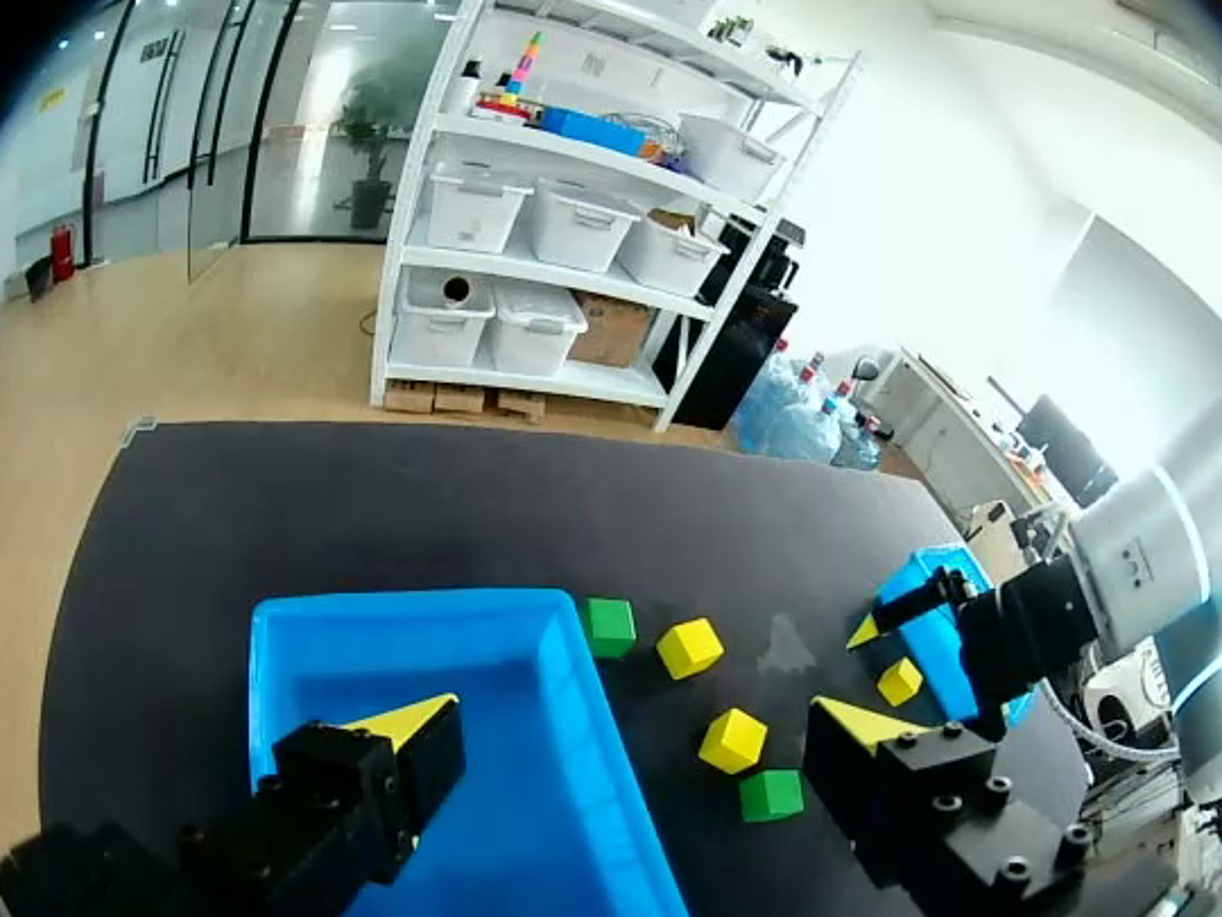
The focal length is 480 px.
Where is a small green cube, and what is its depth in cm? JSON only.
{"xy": [607, 621], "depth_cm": 31.0}
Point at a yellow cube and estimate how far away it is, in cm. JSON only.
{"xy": [734, 741], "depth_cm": 27.9}
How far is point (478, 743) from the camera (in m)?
0.24
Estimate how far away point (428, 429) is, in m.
0.39
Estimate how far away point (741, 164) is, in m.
1.12
